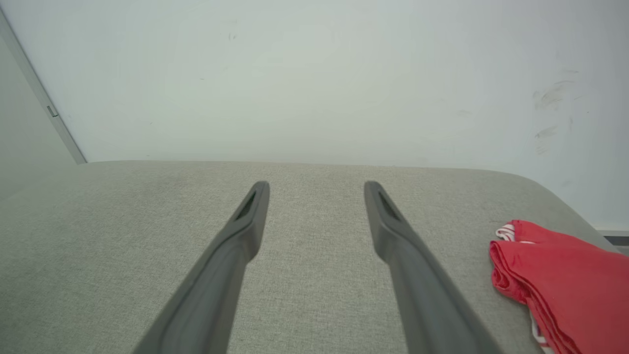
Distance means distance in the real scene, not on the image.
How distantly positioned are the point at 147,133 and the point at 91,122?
0.205 metres

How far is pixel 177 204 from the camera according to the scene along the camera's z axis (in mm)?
393

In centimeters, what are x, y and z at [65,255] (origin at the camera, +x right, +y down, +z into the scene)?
(-33.4, 11.1, 30.6)

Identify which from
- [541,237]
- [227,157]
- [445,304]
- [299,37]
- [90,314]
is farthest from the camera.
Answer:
[227,157]

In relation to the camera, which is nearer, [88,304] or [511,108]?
[88,304]

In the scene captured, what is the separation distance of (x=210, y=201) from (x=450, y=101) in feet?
1.846

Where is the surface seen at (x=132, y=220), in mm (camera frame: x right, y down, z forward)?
(-279, 72, 363)

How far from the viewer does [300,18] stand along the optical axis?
52.2 cm

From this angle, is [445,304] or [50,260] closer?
[445,304]

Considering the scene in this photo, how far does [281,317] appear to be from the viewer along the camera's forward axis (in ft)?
0.758

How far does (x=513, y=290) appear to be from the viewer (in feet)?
0.748

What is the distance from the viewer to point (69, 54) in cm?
64.1

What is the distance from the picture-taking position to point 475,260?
0.277 metres

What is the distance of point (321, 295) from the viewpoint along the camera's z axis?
247 mm

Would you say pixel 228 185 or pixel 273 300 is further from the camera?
pixel 228 185

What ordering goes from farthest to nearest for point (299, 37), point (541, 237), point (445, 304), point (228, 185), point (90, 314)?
1. point (299, 37)
2. point (228, 185)
3. point (541, 237)
4. point (90, 314)
5. point (445, 304)

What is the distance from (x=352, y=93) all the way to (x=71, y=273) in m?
0.590

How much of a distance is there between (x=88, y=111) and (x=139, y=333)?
32.18 inches

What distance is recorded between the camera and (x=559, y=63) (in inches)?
19.19

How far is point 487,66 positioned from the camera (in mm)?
514

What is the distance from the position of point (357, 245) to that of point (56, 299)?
35.3 centimetres

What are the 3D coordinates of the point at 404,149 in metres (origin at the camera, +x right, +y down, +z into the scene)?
(0.241, -0.063, 0.638)

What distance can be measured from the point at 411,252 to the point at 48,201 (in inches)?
25.20
